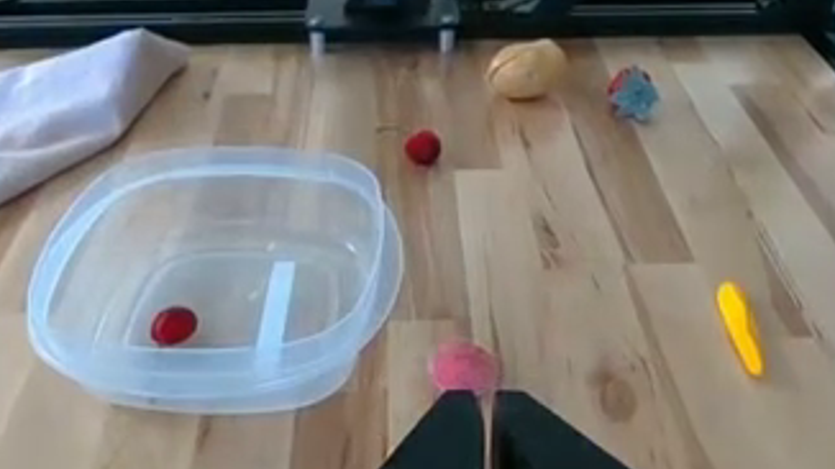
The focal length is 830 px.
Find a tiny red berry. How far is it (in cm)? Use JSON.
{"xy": [175, 321], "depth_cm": 42.5}
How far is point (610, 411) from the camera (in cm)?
39.2
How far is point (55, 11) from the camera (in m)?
0.73
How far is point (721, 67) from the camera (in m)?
0.67
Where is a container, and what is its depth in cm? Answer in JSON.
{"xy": [244, 234], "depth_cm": 49.6}
